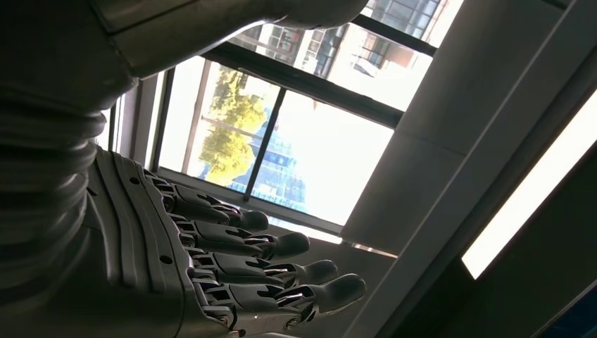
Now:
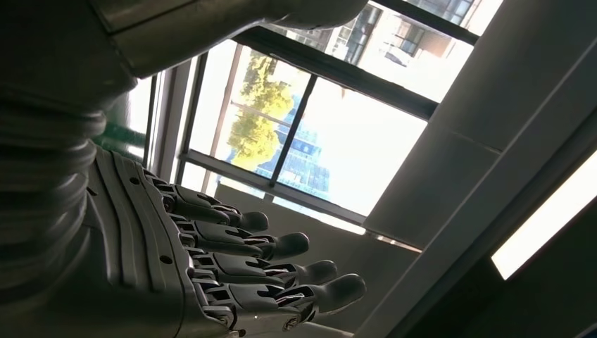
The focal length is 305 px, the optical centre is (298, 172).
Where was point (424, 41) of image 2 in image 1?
[390, 52]
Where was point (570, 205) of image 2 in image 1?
[528, 204]
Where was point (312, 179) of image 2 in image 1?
[289, 191]
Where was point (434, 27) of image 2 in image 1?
[397, 41]
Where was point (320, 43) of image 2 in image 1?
[289, 57]
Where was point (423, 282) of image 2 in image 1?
[401, 287]
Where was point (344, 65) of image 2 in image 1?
[313, 79]
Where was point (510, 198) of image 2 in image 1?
[476, 200]
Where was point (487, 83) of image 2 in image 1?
[447, 92]
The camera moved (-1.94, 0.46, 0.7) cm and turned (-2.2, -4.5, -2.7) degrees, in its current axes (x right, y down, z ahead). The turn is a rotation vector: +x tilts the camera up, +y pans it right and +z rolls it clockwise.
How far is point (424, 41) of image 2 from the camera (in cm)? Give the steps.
Match in image 1: (390, 52)
Lens distortion: small
Without the rotation = (390, 52) rotated by (2.2, 4.5, 2.7) degrees = (425, 40)
Disparity in x = 425 - 424 = 1 px, too small to triangulate
Depth by eye ≈ 223.7 cm
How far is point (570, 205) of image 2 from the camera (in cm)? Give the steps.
Match in image 1: (528, 204)
Lens distortion: small
Without the rotation = (528, 204) rotated by (2.2, 4.5, 2.7) degrees = (565, 206)
Disparity in x = 565 - 570 = -5 px, too small to triangulate
Depth by eye ≈ 137.2 cm
